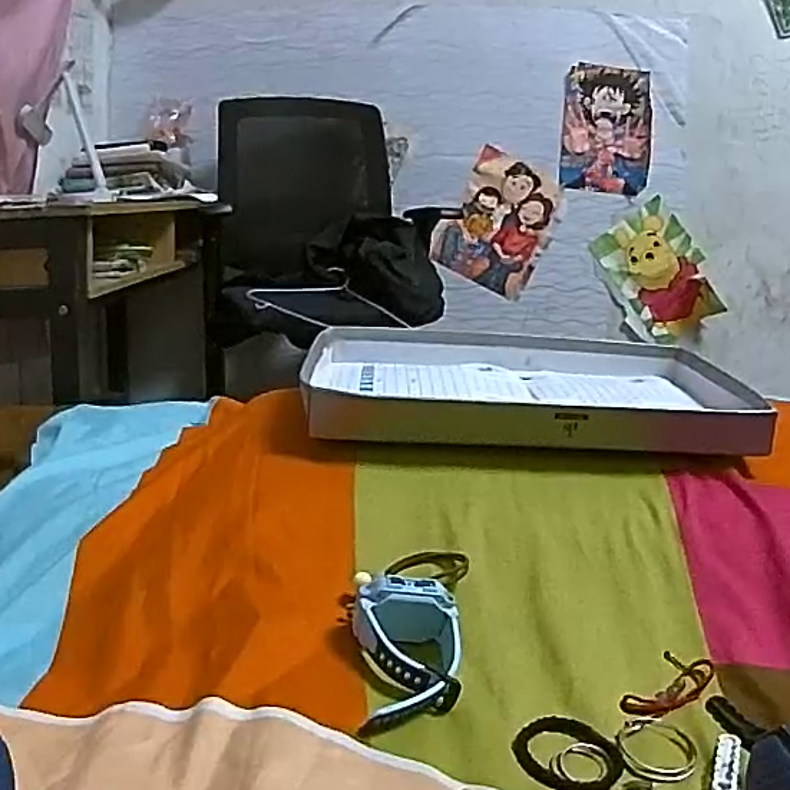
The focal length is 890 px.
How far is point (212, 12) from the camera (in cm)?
223.0
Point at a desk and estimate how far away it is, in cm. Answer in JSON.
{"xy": [52, 261], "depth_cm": 129.1}
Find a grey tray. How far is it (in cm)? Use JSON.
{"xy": [538, 425], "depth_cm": 60.2}
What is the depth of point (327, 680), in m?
0.457
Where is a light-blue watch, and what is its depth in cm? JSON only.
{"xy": [406, 634], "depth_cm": 49.2}
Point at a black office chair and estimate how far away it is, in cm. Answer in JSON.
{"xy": [301, 227], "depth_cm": 213.0}
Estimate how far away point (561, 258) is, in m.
2.410
